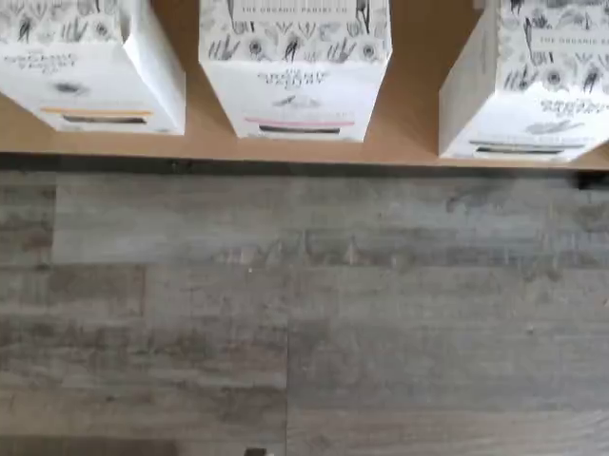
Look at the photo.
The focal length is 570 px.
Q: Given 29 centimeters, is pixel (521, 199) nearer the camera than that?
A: no
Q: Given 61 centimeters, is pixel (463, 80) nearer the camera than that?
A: yes
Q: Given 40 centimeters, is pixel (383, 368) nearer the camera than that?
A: no
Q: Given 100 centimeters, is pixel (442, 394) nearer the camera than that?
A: yes
